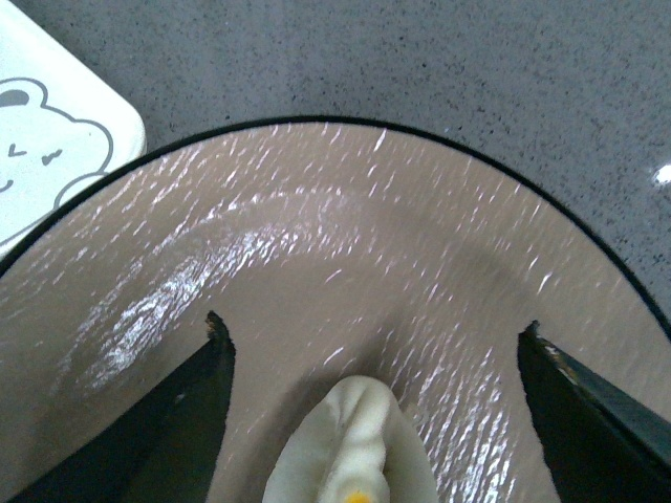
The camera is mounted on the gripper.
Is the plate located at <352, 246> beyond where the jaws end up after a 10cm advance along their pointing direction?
no

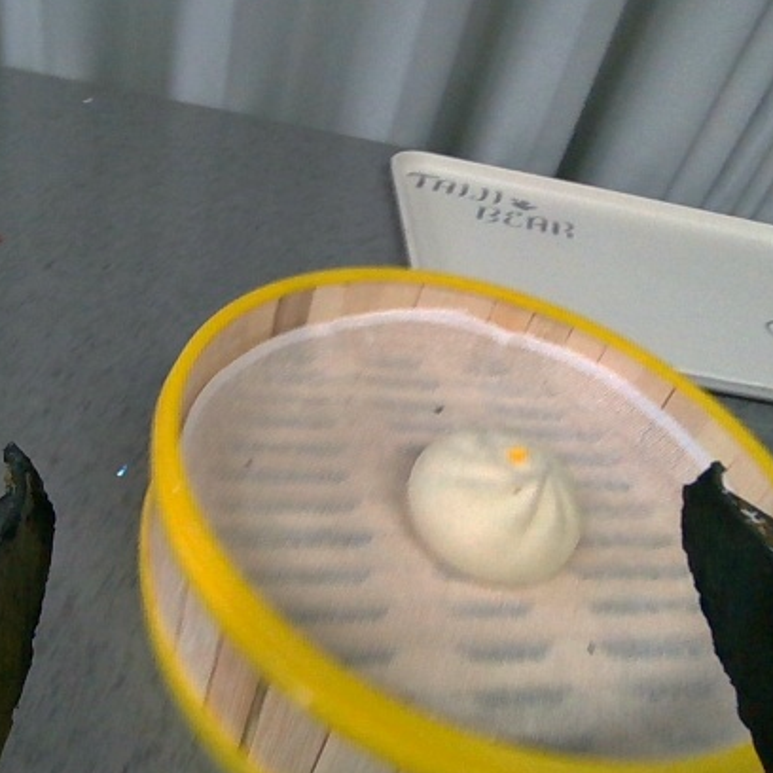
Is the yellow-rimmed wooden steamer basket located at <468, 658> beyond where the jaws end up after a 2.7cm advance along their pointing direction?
yes

